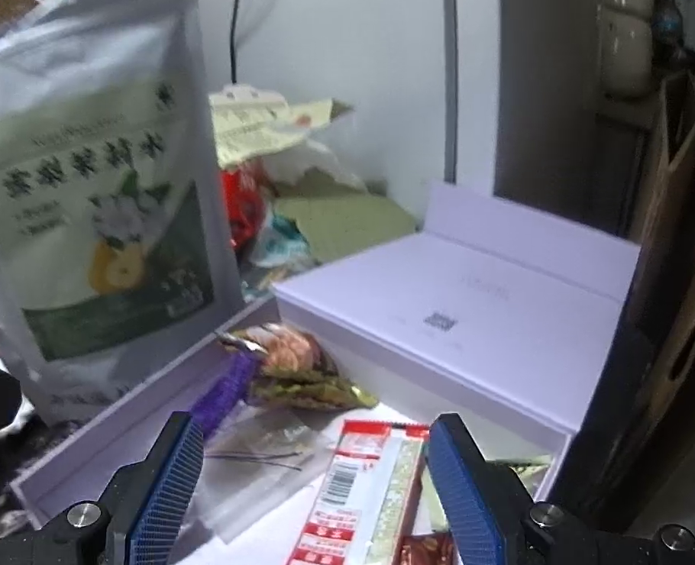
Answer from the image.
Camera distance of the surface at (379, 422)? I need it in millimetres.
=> 286 millimetres
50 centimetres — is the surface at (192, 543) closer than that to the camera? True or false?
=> true
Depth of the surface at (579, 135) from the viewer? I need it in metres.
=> 0.642 metres
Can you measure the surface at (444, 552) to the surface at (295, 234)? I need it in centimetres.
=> 28.9 centimetres
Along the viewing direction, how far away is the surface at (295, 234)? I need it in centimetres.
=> 41.4 centimetres
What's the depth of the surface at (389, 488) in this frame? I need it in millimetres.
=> 242 millimetres
